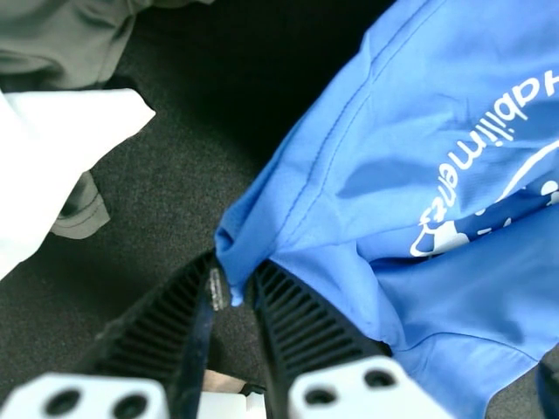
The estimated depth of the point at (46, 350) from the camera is 27 cm.
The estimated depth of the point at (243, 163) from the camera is 23 cm.
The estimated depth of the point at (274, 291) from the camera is 11 cm.
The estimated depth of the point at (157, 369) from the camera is 8 cm.
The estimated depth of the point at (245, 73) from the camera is 22 cm.
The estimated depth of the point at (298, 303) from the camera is 10 cm.
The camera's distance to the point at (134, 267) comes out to 25 cm.
